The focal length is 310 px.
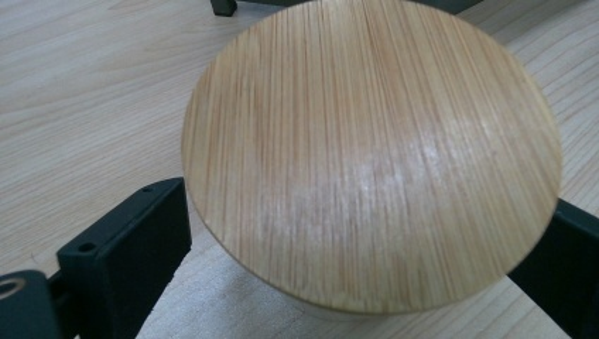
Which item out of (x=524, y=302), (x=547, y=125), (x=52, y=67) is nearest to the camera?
(x=547, y=125)

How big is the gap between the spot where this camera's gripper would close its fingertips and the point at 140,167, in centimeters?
8.7

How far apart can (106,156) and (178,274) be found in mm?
69

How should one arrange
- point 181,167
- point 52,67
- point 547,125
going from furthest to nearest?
1. point 52,67
2. point 181,167
3. point 547,125

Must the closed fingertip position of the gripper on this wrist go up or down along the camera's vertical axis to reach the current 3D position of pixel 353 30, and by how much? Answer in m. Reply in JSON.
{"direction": "up", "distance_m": 0.034}

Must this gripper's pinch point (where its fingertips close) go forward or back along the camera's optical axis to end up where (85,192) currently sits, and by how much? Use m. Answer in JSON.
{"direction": "forward", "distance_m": 0.020}

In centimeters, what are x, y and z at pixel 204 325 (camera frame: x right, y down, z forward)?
(-3.4, 5.5, 10.8)

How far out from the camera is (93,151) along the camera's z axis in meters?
0.143

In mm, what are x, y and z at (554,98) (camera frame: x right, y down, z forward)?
(123, -35, 147)

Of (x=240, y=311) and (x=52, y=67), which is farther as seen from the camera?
(x=52, y=67)

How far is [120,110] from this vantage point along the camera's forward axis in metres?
0.154

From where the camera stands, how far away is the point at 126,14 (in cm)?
18.9

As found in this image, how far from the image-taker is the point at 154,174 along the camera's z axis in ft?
0.451

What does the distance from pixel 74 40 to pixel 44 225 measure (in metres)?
0.116

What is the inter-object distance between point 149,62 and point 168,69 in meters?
0.014

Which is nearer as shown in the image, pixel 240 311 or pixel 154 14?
pixel 240 311

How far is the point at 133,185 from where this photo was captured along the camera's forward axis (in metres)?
0.135

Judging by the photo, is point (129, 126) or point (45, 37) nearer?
point (129, 126)

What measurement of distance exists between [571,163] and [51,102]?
25.0 centimetres

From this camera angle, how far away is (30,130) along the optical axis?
0.493 ft

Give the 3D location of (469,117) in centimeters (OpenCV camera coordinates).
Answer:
(2.7, -0.8, 4.8)

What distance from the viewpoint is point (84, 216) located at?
0.421ft

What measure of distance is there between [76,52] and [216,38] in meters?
0.081

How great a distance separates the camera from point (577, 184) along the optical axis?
127 mm

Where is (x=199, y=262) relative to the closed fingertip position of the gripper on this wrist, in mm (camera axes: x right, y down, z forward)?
(-48, 28, 5)

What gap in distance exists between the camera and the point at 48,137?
148 millimetres

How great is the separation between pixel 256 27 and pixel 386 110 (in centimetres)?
3.1
